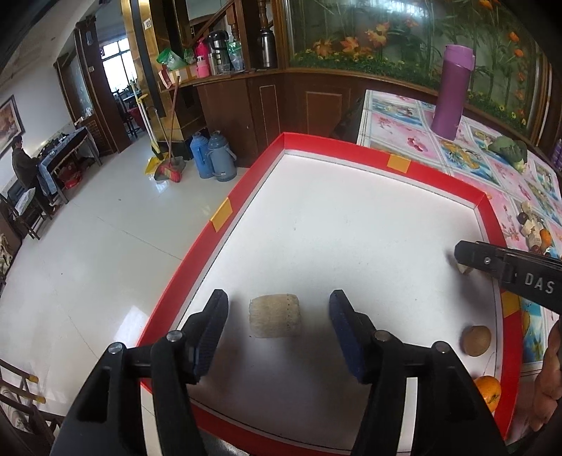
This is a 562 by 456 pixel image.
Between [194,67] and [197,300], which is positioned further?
[194,67]

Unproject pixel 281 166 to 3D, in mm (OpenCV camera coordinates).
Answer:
(3, -77, 227)

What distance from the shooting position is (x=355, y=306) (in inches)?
5.13

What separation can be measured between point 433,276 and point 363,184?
0.116 m

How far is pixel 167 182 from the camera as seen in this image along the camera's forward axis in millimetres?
1672

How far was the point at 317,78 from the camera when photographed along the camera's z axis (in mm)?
1027

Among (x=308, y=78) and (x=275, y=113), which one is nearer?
(x=308, y=78)

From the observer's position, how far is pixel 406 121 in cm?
36.1

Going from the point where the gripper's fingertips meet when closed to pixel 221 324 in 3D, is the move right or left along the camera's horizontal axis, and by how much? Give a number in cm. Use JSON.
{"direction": "left", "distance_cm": 3.1}

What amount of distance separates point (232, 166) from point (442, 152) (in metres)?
1.426

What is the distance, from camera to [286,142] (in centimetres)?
23.2

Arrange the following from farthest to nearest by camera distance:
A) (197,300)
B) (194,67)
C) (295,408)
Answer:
(194,67)
(197,300)
(295,408)

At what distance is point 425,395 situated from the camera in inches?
1.83

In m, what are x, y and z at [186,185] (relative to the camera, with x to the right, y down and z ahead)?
(-0.737, -0.415, 1.594)

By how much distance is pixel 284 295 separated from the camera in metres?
0.117

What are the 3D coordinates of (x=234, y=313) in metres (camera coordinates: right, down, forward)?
(-0.028, 0.049, 0.131)

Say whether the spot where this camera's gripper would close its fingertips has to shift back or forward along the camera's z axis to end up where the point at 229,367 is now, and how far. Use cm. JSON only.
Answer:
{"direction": "back", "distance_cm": 2.0}

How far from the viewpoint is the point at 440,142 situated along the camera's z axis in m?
0.307

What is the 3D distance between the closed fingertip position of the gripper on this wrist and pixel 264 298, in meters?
0.017

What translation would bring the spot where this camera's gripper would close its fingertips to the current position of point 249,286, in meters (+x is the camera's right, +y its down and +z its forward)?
(-0.019, -0.002, 0.013)

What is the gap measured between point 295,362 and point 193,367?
6.7cm

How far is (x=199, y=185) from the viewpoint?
61.79 inches

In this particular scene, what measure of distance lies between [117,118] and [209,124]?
2339 mm

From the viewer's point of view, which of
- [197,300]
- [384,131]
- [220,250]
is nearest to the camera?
[197,300]

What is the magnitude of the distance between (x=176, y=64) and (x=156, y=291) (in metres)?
1.624

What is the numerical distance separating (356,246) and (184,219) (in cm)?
137.2

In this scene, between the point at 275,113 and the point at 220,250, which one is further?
the point at 275,113
